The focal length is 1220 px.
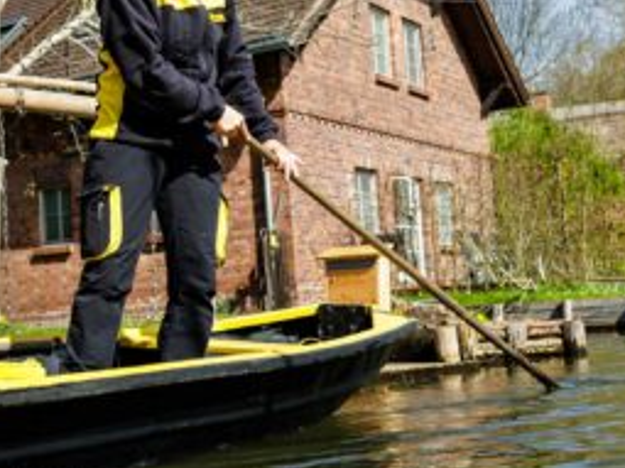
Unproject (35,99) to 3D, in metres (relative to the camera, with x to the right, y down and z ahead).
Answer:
(-1.51, -0.73, 6.58)

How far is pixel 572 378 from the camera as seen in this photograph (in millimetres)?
7454

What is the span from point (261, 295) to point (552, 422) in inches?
414

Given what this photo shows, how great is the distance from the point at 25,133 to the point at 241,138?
44.0 feet

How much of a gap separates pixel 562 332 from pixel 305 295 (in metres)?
6.11

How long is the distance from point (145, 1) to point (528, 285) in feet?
39.2

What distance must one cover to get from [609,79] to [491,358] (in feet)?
100

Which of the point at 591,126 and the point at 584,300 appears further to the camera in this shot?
the point at 591,126

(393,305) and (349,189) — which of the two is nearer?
(393,305)

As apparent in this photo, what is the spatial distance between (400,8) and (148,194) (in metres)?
15.1

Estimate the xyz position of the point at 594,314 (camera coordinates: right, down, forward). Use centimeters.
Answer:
(317, 91, 1392)

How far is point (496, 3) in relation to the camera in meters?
43.3

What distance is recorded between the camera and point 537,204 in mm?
15984

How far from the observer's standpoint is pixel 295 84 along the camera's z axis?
1596 cm

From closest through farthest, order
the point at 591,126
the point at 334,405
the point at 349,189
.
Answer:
the point at 334,405 < the point at 349,189 < the point at 591,126

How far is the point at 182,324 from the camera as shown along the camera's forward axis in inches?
185

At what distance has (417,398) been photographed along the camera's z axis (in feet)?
22.5

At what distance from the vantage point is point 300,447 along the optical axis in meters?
4.68

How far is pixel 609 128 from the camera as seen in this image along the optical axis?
35391 millimetres

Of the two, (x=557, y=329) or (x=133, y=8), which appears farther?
(x=557, y=329)

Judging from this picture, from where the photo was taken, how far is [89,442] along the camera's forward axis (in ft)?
12.6

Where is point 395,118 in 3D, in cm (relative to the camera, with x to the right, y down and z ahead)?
(125, -174, 1851)

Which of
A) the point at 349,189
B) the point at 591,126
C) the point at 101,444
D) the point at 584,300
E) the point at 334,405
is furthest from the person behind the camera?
the point at 591,126
